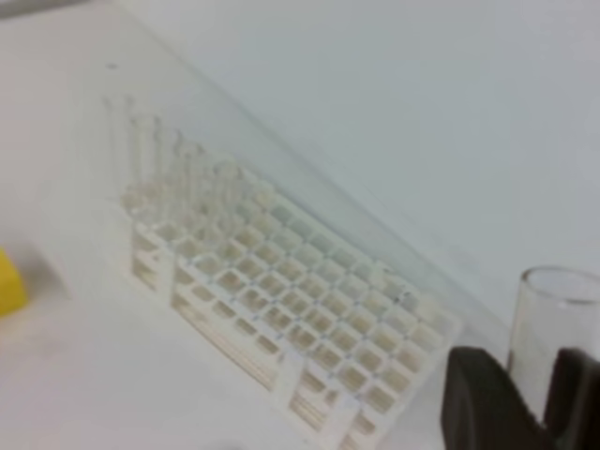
From where this photo was taken, how far away is the spot at pixel (206, 142)? Its depth is about 55.9 centimetres.
From where this photo was taken, how far away is the spot at pixel (536, 154)? Its depth is about 37.8 centimetres.
From where this photo was taken, how far away is the spot at pixel (232, 93)? Its depth is about 60.3 centimetres.
From where this photo was taken, how far away is the spot at pixel (63, 277)? Its depth is about 43.2 centimetres.
